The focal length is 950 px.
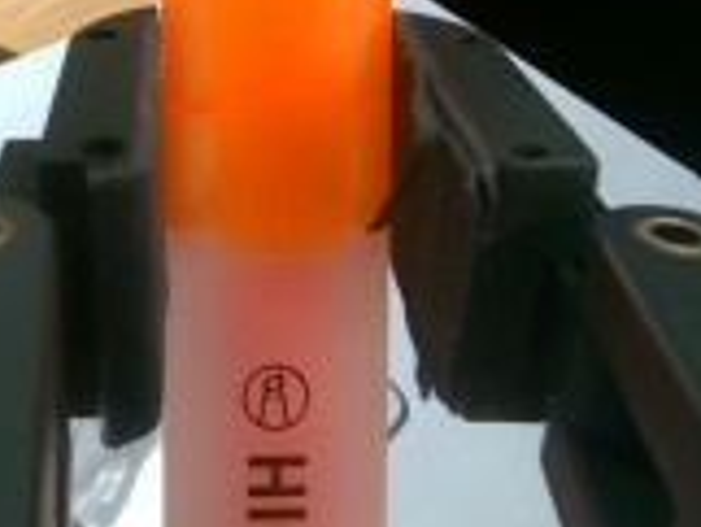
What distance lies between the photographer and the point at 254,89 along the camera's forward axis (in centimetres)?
9.8

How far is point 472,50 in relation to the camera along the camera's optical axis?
10.4 centimetres

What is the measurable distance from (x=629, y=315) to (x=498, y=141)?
0.019 m

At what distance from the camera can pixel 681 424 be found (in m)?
0.068

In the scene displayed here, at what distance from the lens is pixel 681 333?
0.237 ft

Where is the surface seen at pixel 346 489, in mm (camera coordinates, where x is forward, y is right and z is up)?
(108, -1, -25)

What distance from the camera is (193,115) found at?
0.322ft

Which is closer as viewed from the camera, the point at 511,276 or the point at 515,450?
the point at 511,276

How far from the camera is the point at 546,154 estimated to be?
3.34 inches

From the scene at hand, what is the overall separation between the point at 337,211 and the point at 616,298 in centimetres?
3.4

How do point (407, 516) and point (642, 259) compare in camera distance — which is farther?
point (407, 516)

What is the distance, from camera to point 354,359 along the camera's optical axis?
0.105m

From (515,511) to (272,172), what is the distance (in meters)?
0.249

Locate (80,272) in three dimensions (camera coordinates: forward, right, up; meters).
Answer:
(0.080, -0.023, -0.001)

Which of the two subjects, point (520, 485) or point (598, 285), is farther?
point (520, 485)

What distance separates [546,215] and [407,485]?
0.242m

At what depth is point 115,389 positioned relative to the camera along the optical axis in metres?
0.084
